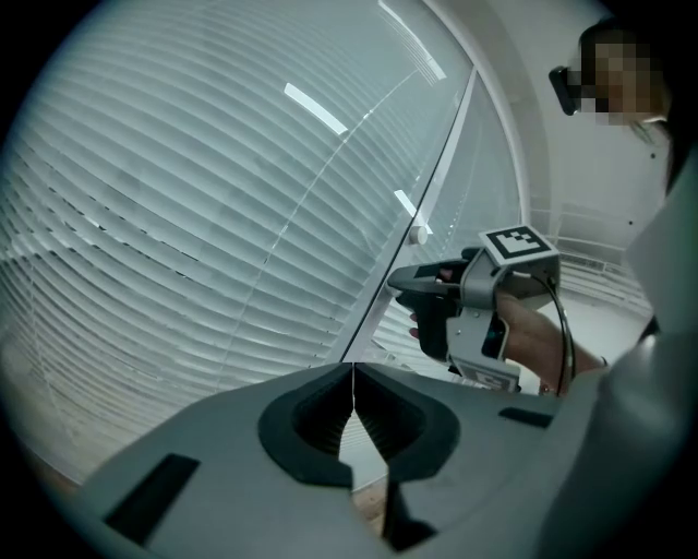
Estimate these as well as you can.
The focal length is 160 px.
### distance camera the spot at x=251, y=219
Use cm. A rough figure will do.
That's 15 centimeters.

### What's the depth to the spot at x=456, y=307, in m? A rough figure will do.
0.14 meters or so.

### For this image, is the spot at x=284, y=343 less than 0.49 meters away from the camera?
Yes

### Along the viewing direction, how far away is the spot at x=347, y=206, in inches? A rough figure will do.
Roughly 8 inches.

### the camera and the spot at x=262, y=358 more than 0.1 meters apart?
Yes

